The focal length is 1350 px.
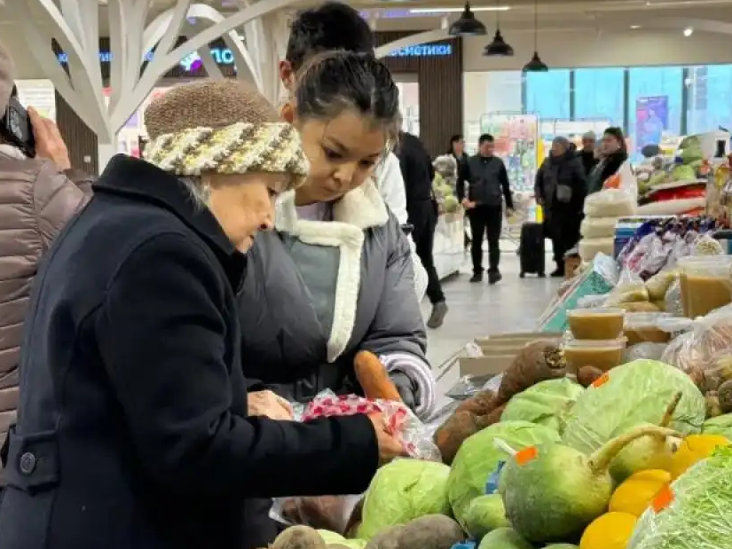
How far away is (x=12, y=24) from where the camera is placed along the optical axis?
22.8 metres

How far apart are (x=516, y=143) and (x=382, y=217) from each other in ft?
72.4

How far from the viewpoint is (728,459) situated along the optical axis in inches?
57.2

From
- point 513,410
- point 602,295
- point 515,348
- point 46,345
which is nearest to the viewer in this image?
point 46,345

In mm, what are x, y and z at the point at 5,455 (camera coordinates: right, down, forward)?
(-581, 292, 2188)

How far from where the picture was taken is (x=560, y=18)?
2348cm

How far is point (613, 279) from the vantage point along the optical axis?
612cm

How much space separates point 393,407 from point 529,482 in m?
0.84

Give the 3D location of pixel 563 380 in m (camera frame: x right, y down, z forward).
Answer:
(0.41, 0.22, 2.76)

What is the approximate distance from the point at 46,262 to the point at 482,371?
215cm

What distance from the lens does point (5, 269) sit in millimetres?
2861

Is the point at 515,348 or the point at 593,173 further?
the point at 593,173

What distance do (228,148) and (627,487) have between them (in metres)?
0.76

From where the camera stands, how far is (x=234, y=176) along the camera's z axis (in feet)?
6.67

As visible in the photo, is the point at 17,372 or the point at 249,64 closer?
the point at 17,372

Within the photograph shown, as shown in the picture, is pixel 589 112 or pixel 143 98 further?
pixel 589 112

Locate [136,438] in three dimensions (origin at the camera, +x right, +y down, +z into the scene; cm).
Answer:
(-33, 23, 192)

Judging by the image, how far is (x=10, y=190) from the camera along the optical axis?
114 inches

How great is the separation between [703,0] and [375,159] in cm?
2024

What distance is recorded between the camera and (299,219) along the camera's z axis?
2.81m

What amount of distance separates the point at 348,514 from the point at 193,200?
2.48ft

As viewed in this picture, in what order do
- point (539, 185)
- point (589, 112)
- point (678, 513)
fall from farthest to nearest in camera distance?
point (589, 112)
point (539, 185)
point (678, 513)

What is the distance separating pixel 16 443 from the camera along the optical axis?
2.04 meters
